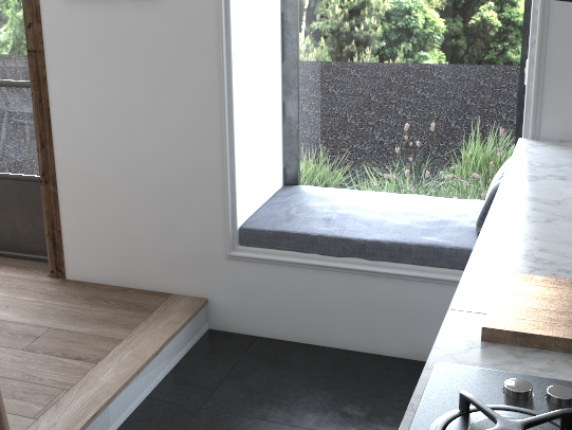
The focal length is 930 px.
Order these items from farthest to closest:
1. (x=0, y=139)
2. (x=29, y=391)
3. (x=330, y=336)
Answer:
(x=0, y=139) → (x=330, y=336) → (x=29, y=391)

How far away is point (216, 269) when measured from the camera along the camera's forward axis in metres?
3.81

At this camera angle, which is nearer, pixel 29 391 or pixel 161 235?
pixel 29 391

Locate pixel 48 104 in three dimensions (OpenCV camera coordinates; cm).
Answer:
(-99, -46, 381)

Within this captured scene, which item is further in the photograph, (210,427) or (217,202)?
(217,202)

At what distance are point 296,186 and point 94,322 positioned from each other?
1.11 m

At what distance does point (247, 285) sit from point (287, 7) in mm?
1184

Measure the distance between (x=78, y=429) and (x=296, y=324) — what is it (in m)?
1.13

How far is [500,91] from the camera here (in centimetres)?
383

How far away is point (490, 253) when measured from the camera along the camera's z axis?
228cm

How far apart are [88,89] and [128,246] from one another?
2.23 ft

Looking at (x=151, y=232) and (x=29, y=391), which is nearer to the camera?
(x=29, y=391)

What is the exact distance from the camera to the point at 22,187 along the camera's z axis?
4.16 meters

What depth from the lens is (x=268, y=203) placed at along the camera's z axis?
13.1ft

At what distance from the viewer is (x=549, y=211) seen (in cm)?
256

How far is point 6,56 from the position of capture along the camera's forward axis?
13.0ft

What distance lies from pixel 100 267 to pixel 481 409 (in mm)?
2699

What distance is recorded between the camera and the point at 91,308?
377 cm

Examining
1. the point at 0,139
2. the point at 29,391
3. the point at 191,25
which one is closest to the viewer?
the point at 29,391

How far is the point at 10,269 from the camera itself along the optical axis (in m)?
4.18

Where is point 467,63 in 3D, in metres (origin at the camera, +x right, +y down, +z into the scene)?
(0.71, -0.60, 3.83)

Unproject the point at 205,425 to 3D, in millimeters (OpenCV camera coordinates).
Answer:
(-274, 722, 3203)

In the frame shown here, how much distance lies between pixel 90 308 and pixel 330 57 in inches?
57.2
